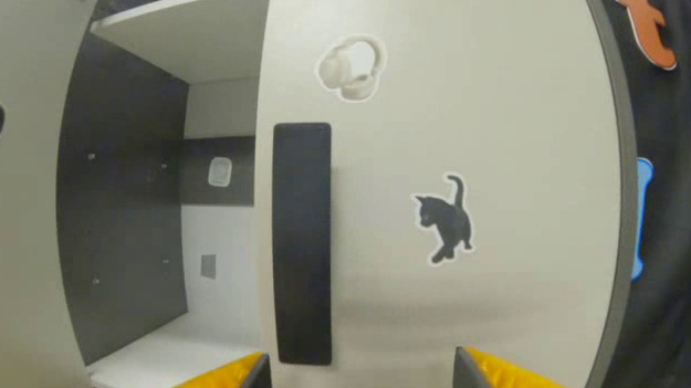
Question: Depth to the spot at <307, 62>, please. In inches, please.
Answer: 8.4in

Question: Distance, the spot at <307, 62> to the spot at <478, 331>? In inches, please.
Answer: 8.8in

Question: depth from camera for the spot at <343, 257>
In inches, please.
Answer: 8.1in

